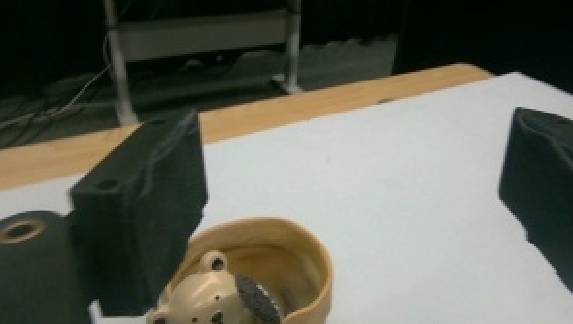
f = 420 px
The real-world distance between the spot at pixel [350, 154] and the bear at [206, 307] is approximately 296 millimetres.
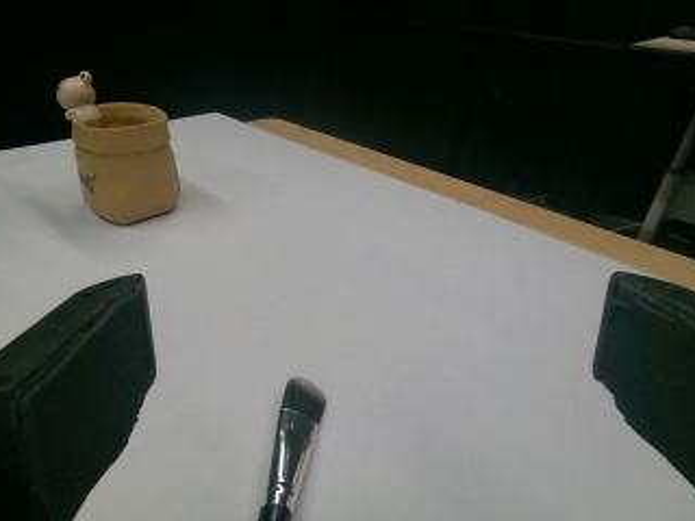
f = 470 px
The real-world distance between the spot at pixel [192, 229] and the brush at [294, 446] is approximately 224 millimetres.
